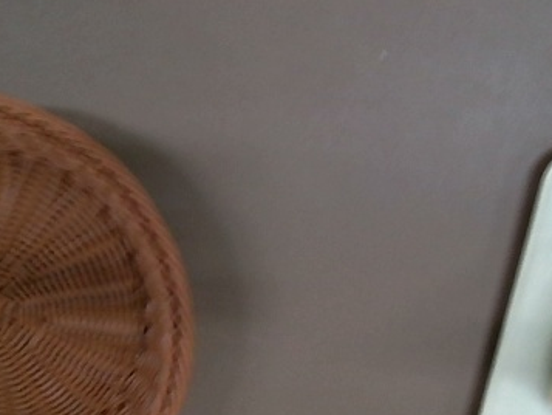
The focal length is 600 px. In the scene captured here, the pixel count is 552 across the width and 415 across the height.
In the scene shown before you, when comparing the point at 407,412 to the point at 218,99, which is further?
the point at 407,412

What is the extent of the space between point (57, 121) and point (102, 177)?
0.04m

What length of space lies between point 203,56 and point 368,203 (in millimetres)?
151

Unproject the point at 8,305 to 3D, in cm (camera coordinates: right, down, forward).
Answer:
(-18.4, 6.8, 41.1)

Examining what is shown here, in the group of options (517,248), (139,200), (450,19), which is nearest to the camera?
(139,200)

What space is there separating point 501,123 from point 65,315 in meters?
0.33

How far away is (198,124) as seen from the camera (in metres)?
0.41

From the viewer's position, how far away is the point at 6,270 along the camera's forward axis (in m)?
0.41

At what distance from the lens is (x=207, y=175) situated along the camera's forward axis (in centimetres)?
41.3

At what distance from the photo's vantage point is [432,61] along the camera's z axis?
0.41 metres

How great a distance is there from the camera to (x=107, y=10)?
39.6cm

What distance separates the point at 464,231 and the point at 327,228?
0.10 m

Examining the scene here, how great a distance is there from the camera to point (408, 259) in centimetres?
42.6

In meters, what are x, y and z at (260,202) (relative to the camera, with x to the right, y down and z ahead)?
(-0.011, -0.004, 0.417)

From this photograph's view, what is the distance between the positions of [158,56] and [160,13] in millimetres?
28

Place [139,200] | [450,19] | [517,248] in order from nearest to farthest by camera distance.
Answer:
[139,200] → [450,19] → [517,248]

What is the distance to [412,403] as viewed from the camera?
44.2 cm

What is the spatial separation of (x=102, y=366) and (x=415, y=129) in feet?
0.89

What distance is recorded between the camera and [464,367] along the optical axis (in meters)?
0.44

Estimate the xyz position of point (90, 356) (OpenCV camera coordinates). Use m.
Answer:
(-0.130, 0.104, 0.418)

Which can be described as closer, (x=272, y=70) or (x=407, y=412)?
(x=272, y=70)

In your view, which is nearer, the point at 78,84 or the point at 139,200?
the point at 139,200

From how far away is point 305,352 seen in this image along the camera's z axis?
435 mm
